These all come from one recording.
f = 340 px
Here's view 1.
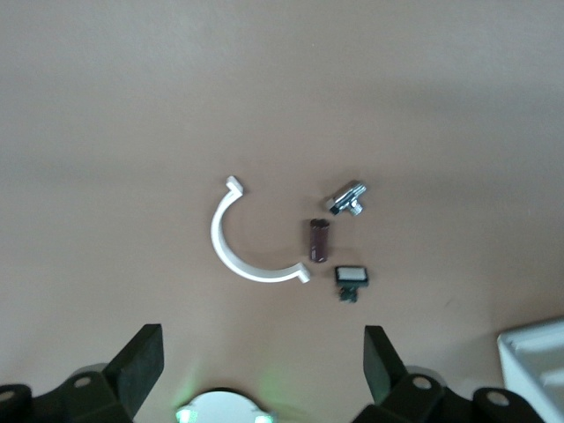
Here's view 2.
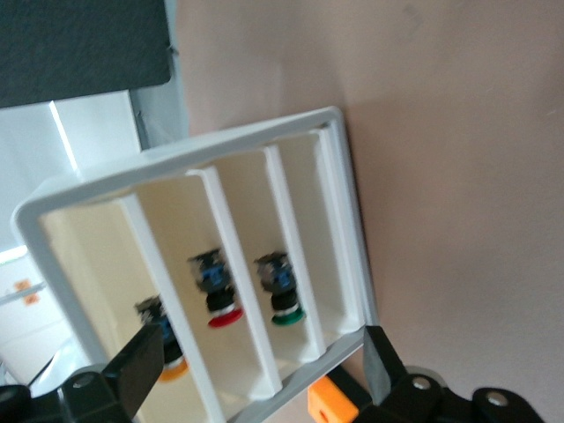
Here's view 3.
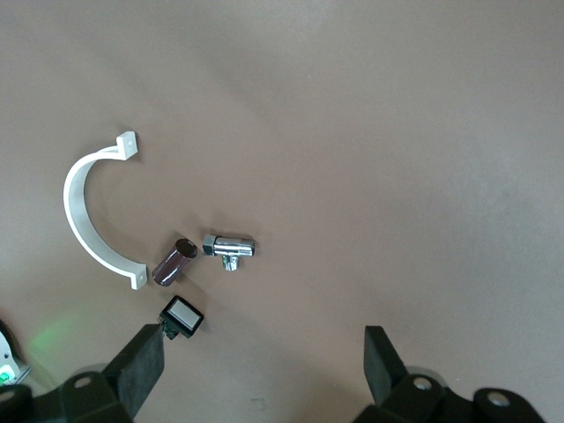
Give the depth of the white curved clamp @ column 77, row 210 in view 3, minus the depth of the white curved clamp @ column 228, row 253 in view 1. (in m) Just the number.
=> -0.114
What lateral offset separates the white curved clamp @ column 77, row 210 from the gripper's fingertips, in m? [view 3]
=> 0.247 left
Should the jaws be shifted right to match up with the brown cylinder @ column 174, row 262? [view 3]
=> No.
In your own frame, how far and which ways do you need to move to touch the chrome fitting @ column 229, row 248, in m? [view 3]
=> 0.053 left / 0.006 up / 0.224 forward
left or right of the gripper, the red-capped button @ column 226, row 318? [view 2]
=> left
